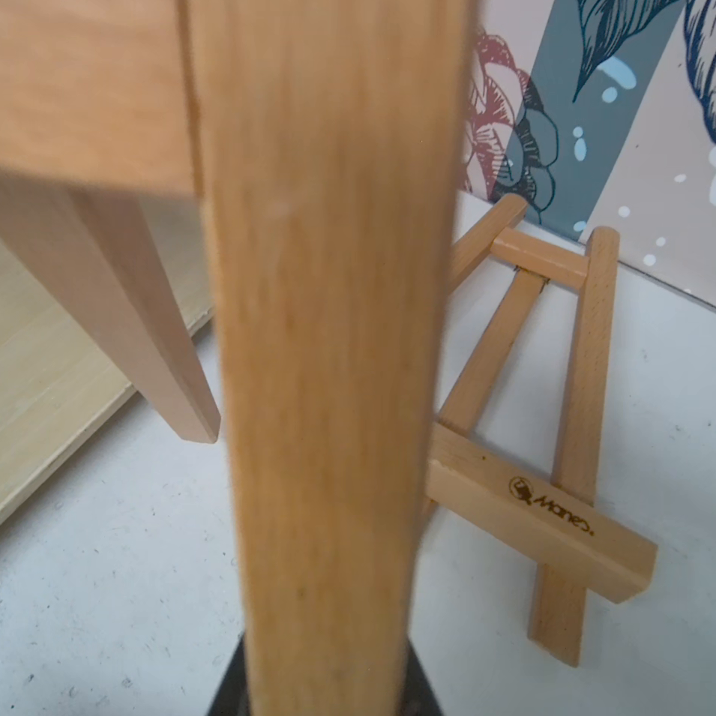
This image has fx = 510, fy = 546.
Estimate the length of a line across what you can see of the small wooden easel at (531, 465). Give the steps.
Real size ≈ 27.9 cm
Edges: (499, 201), (554, 655)
Size in pixels = √((554 - 499)² + (655 - 201)²) = 457 px
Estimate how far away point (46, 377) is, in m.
0.285
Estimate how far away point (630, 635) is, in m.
0.233
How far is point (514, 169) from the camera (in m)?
0.451
